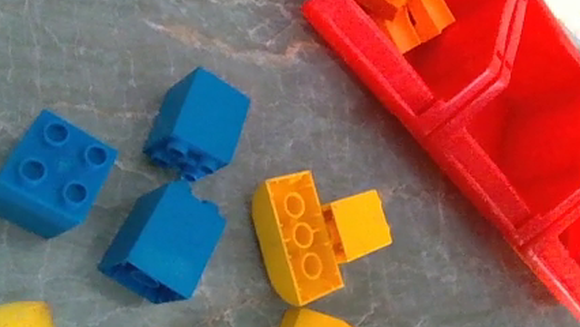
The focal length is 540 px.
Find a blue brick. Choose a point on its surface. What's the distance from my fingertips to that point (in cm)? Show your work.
Where the fingertips would meet: pixel (314, 326), depth ≈ 9.4 cm
Blue brick: pixel (49, 181), depth ≈ 18.7 cm
Forward = object depth - fingertip depth = 18.7 - 9.4 = 9.3 cm
Right of the fingertips ≈ -9.2 cm
Down from the fingertips ≈ -1.6 cm
Straight-line distance = sqrt(forward^2 + right^2 + down^2) = sqrt(9.3^2 + (-9.2)^2 + (-1.6)^2) = 13.2 cm
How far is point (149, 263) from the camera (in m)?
0.209
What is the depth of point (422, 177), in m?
0.394
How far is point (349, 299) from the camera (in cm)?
31.2
